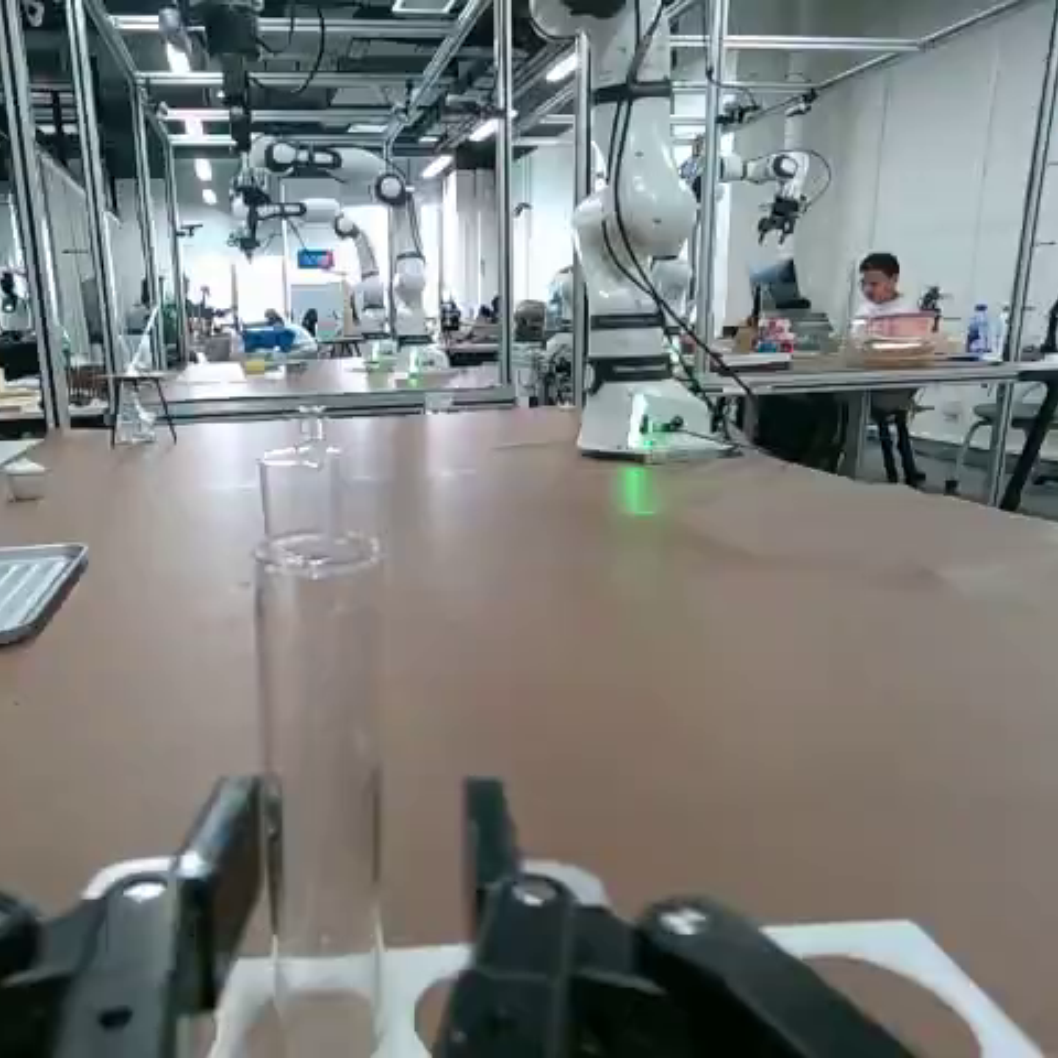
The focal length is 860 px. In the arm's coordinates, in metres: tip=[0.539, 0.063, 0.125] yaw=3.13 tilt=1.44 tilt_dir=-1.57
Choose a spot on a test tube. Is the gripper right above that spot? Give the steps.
Test tube: at (320, 578)
Spot straight below the gripper: (364, 818)
Error right in the picture ≈ -0.002 m
Error up in the picture ≈ -0.015 m, after correcting for the viewing angle (in raw pixels, the point is above the landing spot)
Picture right, in the arm's axes = (cos(yaw), sin(yaw)) = (cos(3.13), sin(3.13)) = (-1.000, 0.012)
Picture up, in the arm's axes = (-sin(yaw), cos(yaw)) = (-0.012, -1.000)
Move = error right × picture right + error up × picture up = -0.002 × (-1.000, 0.012) + (-0.015) × (-0.012, -1.000) = (0.002, 0.015) m
New position = tip + move = (0.539, 0.063) + (0.002, 0.015) = (0.541, 0.078) m
Length of the move = √(0.002² + 0.015²) = 0.015 m
Lined up (within 0.02 m)? 0.015 < 0.02, so yes
